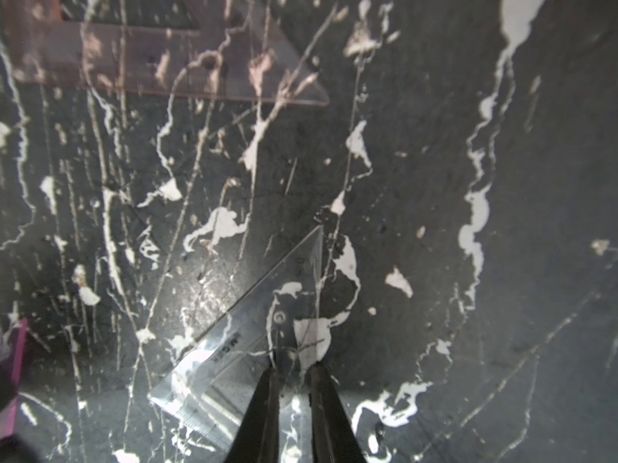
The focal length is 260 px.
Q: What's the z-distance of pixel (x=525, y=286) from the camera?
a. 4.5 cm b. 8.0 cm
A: b
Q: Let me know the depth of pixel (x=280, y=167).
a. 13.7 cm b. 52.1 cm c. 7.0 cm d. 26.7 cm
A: c
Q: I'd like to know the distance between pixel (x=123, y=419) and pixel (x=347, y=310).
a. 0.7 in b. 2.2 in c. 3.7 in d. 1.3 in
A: c
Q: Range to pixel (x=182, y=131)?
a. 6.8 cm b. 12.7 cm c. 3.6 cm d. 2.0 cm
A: a
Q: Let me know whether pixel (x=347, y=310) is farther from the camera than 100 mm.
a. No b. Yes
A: a
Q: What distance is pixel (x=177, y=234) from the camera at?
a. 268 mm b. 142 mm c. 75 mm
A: c
